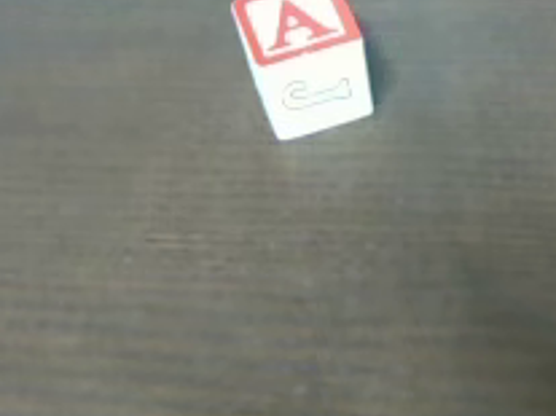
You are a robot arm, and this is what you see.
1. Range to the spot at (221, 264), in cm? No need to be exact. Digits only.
24
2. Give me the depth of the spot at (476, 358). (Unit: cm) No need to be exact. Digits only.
21
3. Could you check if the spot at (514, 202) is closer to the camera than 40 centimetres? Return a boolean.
true
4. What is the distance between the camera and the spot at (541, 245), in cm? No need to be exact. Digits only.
22
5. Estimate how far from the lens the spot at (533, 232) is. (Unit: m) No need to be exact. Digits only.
0.23
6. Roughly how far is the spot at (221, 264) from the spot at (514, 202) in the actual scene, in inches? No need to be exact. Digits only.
3
